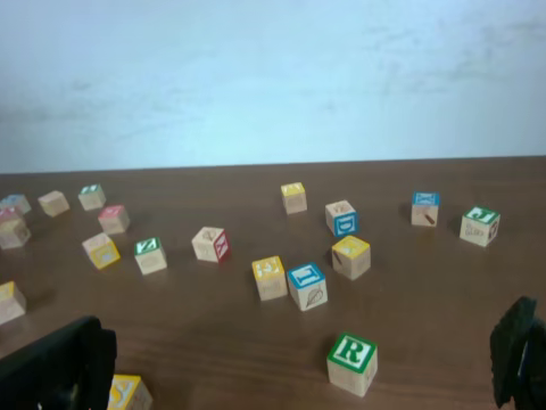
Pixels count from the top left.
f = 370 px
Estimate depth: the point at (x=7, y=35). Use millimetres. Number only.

674

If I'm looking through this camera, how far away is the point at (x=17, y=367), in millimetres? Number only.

65

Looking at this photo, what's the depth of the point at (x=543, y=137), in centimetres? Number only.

55

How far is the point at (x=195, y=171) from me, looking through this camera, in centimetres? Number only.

71

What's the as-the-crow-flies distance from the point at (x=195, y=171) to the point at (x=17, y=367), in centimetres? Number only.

66

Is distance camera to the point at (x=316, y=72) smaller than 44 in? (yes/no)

yes

